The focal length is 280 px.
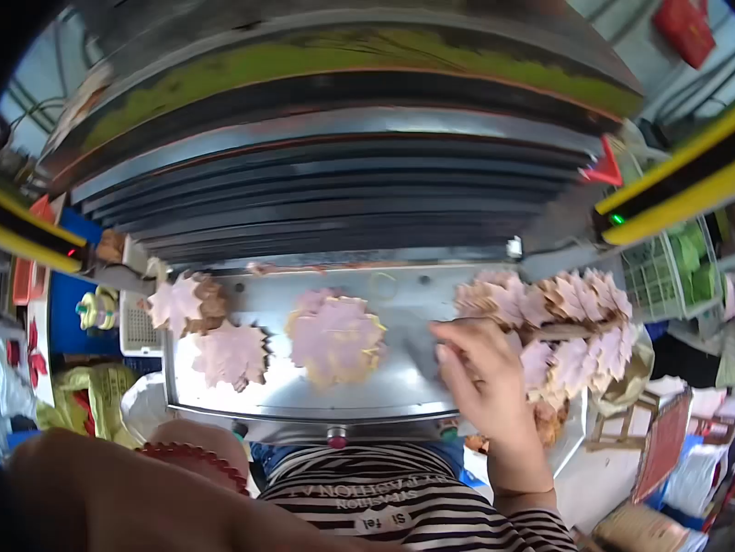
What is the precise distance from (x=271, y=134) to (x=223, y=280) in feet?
0.849

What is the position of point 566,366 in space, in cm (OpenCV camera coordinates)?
(24.2, 11.1, 27.0)

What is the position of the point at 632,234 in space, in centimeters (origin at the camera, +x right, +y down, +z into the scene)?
(19.5, -3.3, 13.9)

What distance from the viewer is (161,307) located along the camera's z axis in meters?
0.287

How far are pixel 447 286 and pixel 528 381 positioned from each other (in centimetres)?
16.3

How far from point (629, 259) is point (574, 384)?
1.704ft

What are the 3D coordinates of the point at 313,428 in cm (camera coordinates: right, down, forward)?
(-9.1, 24.0, 39.8)

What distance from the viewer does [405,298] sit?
365mm

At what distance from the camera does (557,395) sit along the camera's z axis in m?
0.289

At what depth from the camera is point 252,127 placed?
0.500ft

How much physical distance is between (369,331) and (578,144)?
27.2 centimetres

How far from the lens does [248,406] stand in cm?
33.4

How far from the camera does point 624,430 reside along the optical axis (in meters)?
0.727

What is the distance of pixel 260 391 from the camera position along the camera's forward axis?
0.333m

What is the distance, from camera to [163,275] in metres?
0.330

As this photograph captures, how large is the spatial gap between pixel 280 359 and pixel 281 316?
0.056m

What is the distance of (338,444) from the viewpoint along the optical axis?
0.331 metres
